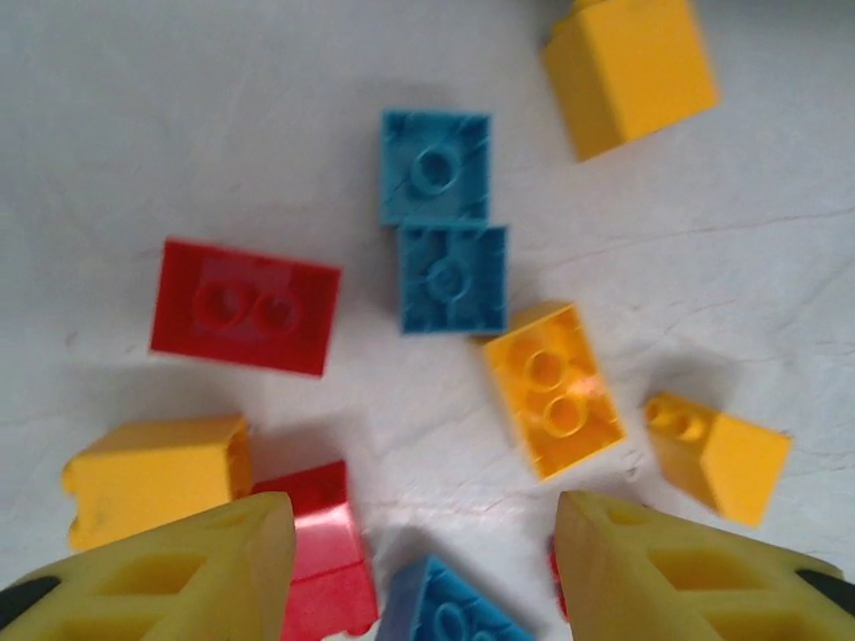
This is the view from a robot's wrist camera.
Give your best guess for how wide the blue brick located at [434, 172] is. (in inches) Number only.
1.2
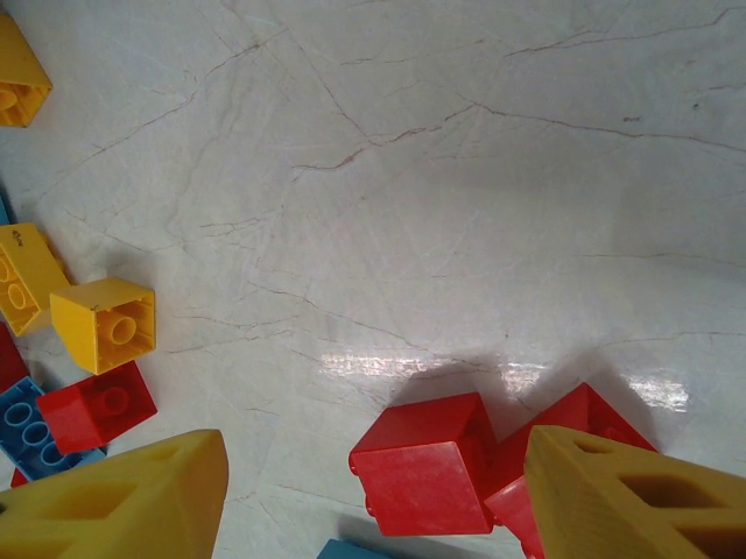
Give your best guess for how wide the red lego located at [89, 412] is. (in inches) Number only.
1.2
